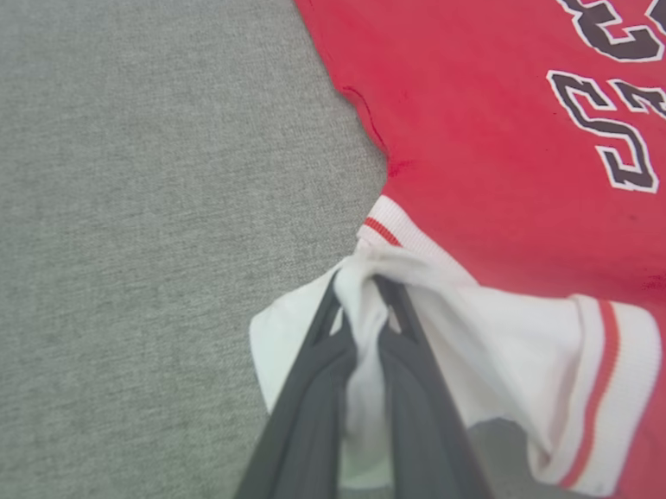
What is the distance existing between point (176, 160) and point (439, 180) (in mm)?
104

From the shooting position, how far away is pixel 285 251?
0.15 meters

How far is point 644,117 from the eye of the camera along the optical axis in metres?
0.17

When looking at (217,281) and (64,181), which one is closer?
(217,281)

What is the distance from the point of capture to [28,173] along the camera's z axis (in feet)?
0.58

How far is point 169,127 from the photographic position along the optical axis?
18.4 cm

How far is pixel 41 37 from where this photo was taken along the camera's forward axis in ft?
0.73

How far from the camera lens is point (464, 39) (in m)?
0.20

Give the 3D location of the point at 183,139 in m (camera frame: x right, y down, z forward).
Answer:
(-0.061, -0.045, 0.180)

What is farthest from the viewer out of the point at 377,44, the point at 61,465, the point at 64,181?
the point at 377,44

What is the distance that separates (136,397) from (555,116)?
0.19 meters

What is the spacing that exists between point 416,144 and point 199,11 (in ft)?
0.47

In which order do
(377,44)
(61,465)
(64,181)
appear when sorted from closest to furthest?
(61,465) → (64,181) → (377,44)

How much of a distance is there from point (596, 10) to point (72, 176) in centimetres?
26.9

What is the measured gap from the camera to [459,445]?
0.197ft

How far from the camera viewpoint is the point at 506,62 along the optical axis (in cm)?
19.3

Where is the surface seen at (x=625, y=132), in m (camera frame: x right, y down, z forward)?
(0.128, -0.052, 0.170)

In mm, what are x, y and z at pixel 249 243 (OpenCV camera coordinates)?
(-30, -2, 156)

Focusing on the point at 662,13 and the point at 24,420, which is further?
the point at 662,13

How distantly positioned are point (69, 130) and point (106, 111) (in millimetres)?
17

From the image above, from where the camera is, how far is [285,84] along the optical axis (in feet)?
0.63

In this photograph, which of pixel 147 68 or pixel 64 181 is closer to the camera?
pixel 64 181

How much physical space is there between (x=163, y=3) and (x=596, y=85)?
0.739 ft
